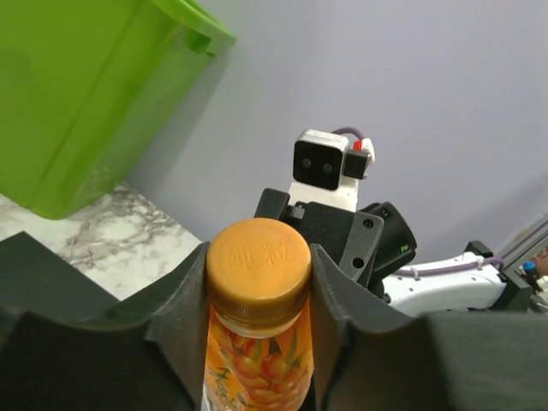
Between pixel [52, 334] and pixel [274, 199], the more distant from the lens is pixel [274, 199].
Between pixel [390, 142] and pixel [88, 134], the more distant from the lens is pixel [390, 142].
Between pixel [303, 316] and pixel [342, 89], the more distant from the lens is pixel [342, 89].
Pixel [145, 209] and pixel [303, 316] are 0.64 metres apart.
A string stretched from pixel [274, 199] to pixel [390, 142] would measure 0.48 metres.
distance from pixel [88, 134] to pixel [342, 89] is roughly 0.45 metres
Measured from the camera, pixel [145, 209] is 0.70 metres away.
